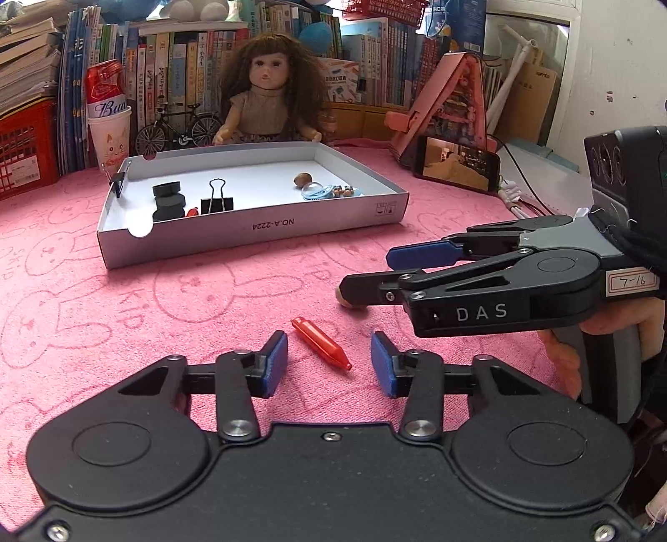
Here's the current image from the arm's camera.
Prompt: Work out whether the surface at (73,289) or the surface at (125,184) is the more distant one.
Response: surface at (125,184)

Prompt: Depth estimate for the surface at (311,308), please. Answer in centimeters.
Response: 20.7

Prompt: distance camera the surface at (168,304)
Answer in centimeters.
Response: 18.7

Prompt: Quick sanity check: the surface at (168,457) more than 9 cm out from the camera? (Y/N)
Response: N

Prompt: Estimate the extra distance from the camera to the surface at (238,343) compared with the surface at (565,409). Answer in centimeters.
Response: 11.8

Prompt: Based on this photo, what's the distance between the surface at (238,343) and the surface at (565,409)? Answer in centimeters.
Response: 16.4

